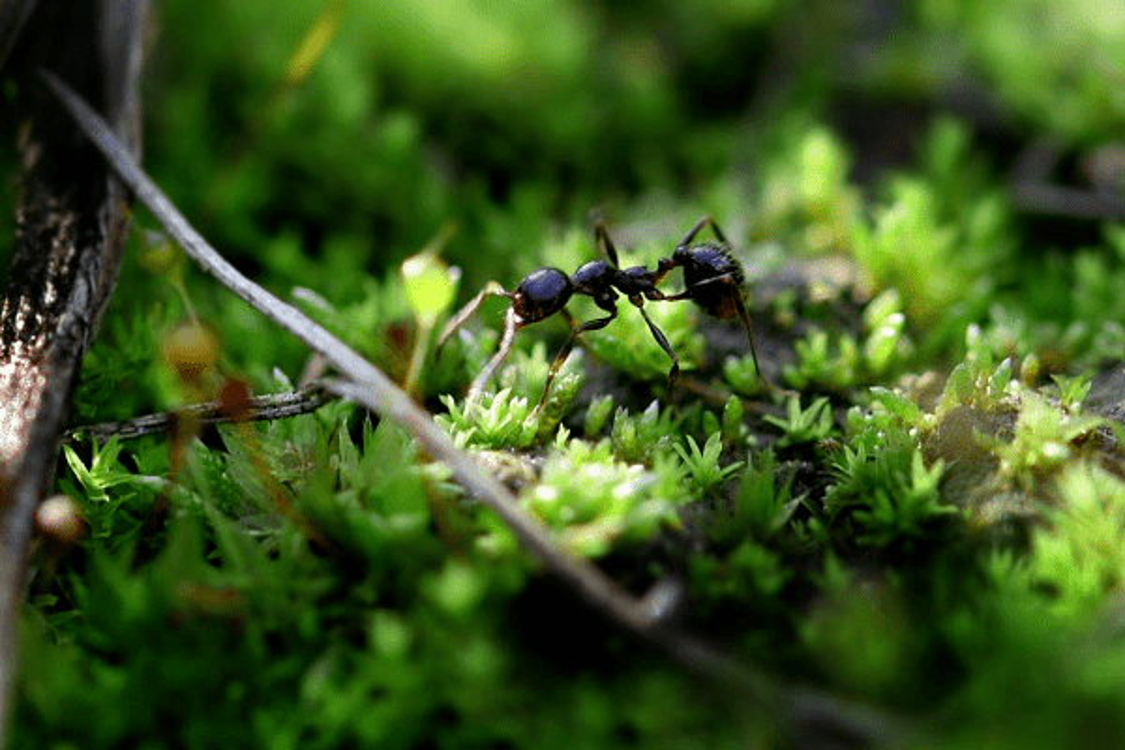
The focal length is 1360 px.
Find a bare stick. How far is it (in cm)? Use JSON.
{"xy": [471, 471], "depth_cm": 2.5}
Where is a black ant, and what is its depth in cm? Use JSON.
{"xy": [602, 287], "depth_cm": 3.2}
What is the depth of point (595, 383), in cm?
3.2
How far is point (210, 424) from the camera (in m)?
0.029
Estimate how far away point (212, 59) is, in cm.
4.1
